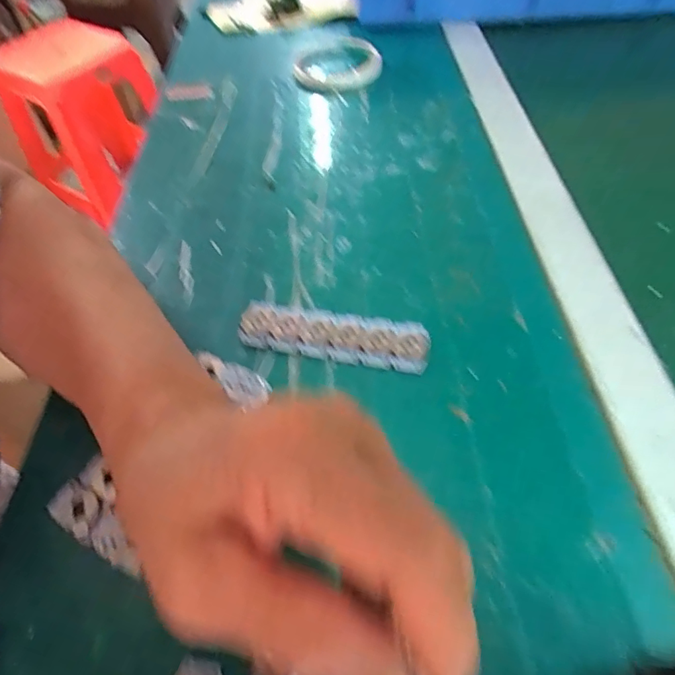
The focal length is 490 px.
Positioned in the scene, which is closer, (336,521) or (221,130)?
(336,521)

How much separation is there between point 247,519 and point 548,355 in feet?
0.653

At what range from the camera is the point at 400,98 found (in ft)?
1.541

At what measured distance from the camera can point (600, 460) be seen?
0.753 ft

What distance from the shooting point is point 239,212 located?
367mm

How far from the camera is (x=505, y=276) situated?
12.07 inches

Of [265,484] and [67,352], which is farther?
[67,352]

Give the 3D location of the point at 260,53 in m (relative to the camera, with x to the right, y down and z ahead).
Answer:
(-0.088, -0.323, 0.551)

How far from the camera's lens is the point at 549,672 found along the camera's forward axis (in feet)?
0.599

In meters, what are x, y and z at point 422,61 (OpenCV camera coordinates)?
(0.088, -0.285, 0.502)

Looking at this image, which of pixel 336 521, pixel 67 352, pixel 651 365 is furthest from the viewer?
pixel 651 365

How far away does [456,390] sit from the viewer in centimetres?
25.8

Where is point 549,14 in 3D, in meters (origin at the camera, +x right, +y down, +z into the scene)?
(0.231, -0.351, 0.528)

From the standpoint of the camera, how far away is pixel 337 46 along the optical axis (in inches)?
21.20

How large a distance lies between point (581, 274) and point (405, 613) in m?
0.276

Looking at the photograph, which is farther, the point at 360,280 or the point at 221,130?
the point at 221,130

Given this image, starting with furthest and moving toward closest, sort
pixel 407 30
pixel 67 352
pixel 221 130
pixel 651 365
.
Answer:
1. pixel 407 30
2. pixel 221 130
3. pixel 651 365
4. pixel 67 352

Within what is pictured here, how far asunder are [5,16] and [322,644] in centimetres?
209.1

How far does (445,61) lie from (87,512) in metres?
0.500

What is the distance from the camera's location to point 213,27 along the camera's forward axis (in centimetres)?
59.5

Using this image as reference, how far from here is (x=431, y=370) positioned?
267mm

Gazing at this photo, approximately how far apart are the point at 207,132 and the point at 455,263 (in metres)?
0.274

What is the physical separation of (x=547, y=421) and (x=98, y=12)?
277.5 centimetres
